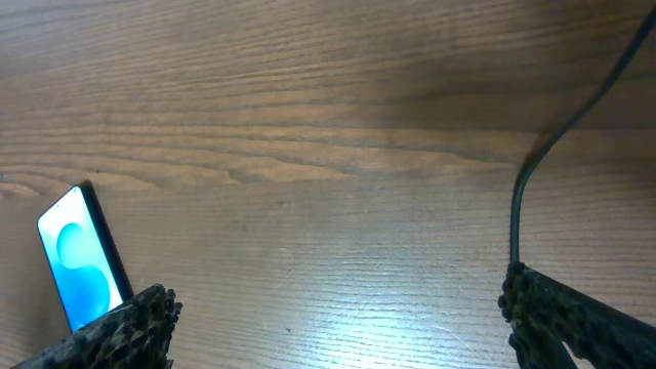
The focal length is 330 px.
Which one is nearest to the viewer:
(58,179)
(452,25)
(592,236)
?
(592,236)

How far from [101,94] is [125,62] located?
42 mm

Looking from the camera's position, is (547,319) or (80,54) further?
(80,54)

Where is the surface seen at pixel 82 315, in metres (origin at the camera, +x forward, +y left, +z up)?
(0.304, 0.224, -0.123)

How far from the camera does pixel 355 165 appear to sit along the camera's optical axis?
0.241 m

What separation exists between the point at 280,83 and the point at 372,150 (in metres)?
0.094

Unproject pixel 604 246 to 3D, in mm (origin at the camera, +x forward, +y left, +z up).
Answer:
(189, -160, -37)

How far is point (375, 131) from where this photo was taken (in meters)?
0.238

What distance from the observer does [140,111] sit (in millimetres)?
312

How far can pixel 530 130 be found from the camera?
0.676 feet

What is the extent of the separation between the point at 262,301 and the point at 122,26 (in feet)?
0.990

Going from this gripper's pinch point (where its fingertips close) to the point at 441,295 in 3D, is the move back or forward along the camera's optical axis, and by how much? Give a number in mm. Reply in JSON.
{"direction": "forward", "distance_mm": 120}

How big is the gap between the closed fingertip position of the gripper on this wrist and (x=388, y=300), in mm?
145

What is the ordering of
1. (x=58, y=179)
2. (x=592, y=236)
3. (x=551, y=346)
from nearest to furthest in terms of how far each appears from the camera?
(x=551, y=346) < (x=592, y=236) < (x=58, y=179)

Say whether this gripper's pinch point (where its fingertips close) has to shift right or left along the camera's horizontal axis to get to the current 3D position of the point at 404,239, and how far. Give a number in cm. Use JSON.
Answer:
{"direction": "right", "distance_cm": 5.4}

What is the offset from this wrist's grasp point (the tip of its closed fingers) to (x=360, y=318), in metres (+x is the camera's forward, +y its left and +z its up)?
(0.136, -0.025, -0.059)

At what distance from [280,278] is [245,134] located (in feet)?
0.387

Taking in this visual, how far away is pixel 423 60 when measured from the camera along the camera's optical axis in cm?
23.1

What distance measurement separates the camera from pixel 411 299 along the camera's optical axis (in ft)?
0.724

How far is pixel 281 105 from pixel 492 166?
0.160 m

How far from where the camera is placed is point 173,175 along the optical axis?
0.962 feet

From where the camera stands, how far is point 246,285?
261 millimetres

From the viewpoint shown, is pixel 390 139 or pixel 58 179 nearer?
pixel 390 139

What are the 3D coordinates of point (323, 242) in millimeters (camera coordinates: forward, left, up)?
(244, 1, -44)

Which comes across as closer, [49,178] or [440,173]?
[440,173]

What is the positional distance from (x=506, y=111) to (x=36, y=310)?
46.4 cm

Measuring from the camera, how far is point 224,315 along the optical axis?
266 millimetres
